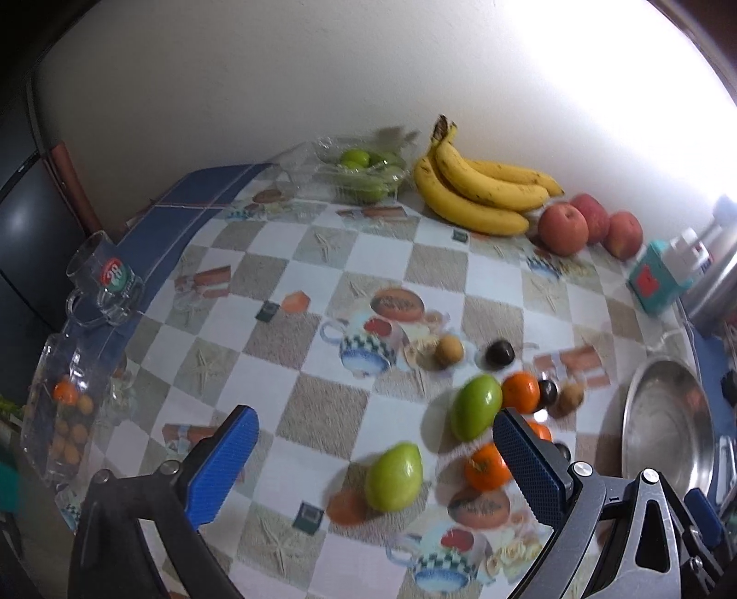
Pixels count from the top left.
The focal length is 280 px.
Input: What is the distance between the camera and the surface at column 259, row 457 (cm)?
Output: I'd say 20.6 centimetres.
Input: is the camera less than 70 centimetres away from the surface at column 234, row 246
Output: Yep
Input: How far does the camera sit from the surface at column 596, row 453 (cm)?
Output: That's 18.9 centimetres.
Input: depth of the surface at column 409, row 333
Report lengths in cm.
Output: I'd estimate 26.7 centimetres.
Input: Find the difference in distance from the camera, the surface at column 577, row 285 versus the surface at column 248, row 435. Report lengths in cm.
Output: Around 19.5 centimetres deeper.
Input: For this image, determine the depth of the surface at column 346, row 403. Report lengths in cm.
Output: The surface at column 346, row 403 sits about 23.2 centimetres away.
Input: Roughly how far is the surface at column 596, row 453 from the surface at column 234, row 246 in the actual scene (cm)?
Output: My estimate is 48.6 centimetres.
